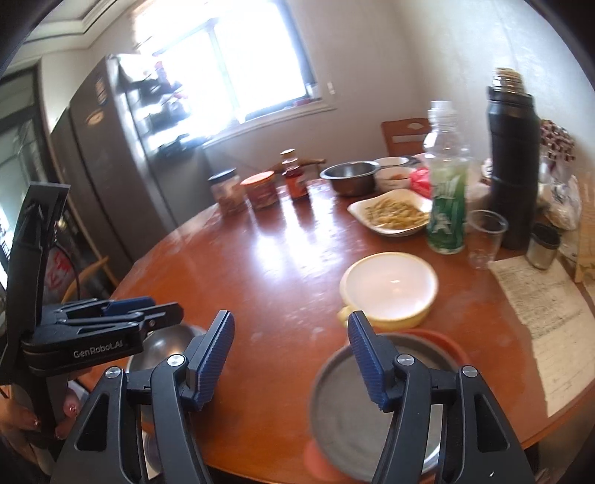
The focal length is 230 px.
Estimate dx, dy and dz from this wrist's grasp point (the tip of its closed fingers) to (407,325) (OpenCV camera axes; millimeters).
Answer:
(116, 36, 80)

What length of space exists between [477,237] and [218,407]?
1.293 ft

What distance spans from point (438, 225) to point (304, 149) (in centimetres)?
124.9

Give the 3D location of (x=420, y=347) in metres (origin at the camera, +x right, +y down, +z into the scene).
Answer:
(0.120, 0.088, 0.182)

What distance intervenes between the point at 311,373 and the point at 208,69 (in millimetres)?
1807

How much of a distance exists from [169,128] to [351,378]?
1427mm

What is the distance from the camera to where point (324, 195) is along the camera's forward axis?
0.646 meters

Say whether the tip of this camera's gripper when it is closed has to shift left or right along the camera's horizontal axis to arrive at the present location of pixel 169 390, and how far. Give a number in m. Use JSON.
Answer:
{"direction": "left", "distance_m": 0.042}

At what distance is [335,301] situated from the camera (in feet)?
1.014

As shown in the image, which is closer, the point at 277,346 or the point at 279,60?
the point at 277,346

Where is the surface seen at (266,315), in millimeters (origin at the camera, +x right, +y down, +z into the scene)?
(-39, 87, 320)

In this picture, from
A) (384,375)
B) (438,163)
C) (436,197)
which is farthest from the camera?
(436,197)

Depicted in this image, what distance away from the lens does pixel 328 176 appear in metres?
0.620

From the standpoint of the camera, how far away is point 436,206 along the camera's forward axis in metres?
0.289

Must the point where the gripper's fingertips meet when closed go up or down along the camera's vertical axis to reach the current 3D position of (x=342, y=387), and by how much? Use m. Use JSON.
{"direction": "down", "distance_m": 0.078}

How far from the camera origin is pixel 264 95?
49.36 inches

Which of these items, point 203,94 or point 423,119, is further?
point 203,94

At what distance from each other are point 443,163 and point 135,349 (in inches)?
14.68

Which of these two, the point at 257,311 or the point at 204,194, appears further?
the point at 204,194

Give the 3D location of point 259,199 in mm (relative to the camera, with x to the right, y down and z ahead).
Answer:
(-101, -163, 656)

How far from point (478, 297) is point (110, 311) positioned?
1.363ft

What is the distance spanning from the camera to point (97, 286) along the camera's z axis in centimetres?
137.2

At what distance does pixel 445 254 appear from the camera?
1.018 ft

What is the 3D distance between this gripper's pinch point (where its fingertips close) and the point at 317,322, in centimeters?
16.9

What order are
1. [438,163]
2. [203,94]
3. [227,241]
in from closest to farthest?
[438,163] → [227,241] → [203,94]

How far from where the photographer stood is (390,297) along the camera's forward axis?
268 millimetres

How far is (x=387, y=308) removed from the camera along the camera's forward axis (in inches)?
10.32
